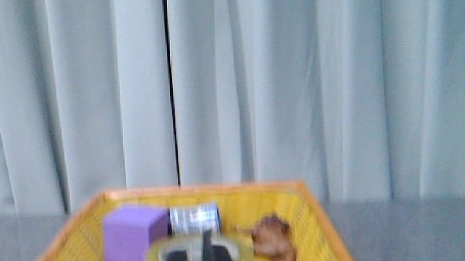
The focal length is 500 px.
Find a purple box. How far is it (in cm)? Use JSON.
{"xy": [132, 227], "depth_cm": 56.2}
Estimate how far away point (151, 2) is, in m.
0.755
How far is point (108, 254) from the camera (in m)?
0.581
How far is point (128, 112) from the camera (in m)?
0.802
